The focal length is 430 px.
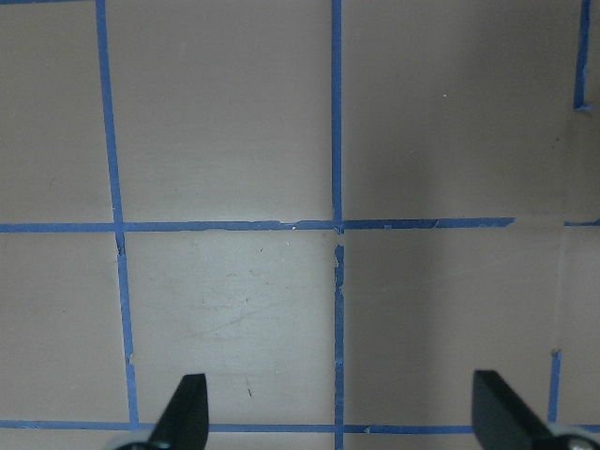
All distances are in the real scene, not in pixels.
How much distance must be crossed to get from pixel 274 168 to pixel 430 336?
25.2 centimetres

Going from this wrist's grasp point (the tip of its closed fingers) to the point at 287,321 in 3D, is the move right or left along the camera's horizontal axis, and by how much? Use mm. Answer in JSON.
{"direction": "left", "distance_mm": 29}

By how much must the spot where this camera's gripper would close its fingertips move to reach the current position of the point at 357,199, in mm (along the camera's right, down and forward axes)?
(46, -87, 301)

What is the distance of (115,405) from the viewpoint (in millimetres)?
511

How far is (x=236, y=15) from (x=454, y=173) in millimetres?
274

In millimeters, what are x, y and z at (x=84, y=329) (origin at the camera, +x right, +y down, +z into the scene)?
(-249, 118, 497)

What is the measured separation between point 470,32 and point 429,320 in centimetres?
30.1

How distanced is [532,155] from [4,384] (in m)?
0.648

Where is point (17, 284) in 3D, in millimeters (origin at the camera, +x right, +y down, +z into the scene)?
(-323, 66, 491)

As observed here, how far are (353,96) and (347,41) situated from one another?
0.053 m

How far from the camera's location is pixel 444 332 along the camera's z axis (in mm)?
481

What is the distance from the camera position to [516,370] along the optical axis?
0.484 meters

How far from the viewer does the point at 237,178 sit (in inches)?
18.21

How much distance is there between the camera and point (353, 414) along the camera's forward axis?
500mm

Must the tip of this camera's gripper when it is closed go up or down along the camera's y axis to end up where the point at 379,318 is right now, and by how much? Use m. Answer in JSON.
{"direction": "down", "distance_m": 0.044}

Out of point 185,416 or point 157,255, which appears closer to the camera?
point 185,416

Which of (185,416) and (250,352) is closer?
(185,416)

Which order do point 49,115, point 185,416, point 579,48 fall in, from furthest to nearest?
point 49,115
point 579,48
point 185,416

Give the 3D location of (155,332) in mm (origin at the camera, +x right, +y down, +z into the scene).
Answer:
(-167, 120, 494)

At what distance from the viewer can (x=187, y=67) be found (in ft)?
1.465

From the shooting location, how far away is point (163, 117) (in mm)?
456

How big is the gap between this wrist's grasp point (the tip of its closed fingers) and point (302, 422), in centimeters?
38.3

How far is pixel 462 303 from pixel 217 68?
36.0 centimetres

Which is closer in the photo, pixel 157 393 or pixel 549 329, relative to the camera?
pixel 549 329

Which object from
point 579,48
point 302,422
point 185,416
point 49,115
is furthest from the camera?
point 302,422

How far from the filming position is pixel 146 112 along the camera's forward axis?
455mm

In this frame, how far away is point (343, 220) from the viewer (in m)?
0.465
